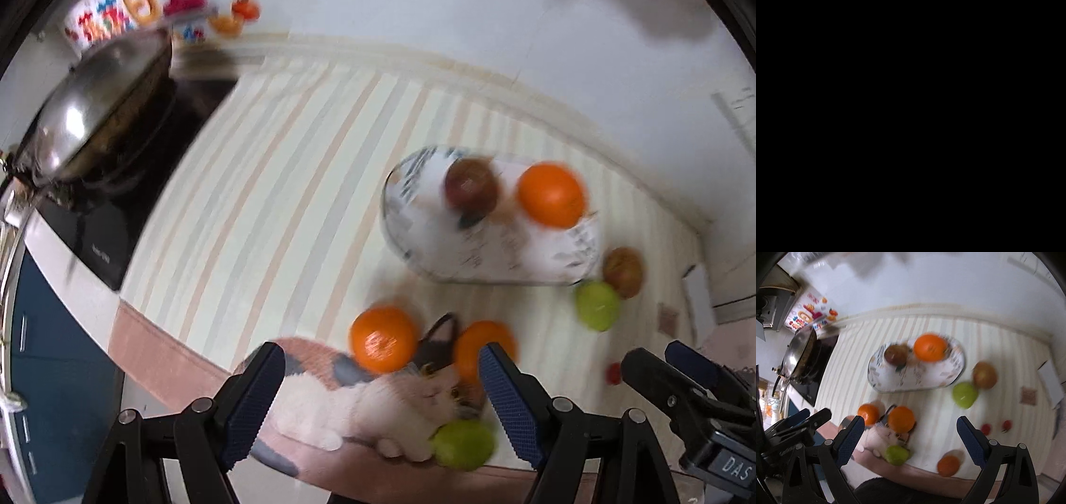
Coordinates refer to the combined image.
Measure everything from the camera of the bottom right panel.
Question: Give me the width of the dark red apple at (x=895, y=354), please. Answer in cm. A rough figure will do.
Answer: 6 centimetres.

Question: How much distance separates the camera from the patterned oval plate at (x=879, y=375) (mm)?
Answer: 356 millimetres.

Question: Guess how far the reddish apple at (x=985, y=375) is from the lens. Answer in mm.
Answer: 224 millimetres.

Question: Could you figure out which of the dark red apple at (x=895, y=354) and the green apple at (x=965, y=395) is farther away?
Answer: The dark red apple.

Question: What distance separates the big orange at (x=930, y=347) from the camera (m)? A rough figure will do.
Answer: 0.26 metres.

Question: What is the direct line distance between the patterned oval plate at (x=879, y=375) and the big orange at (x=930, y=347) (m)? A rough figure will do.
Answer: 0.18 metres.

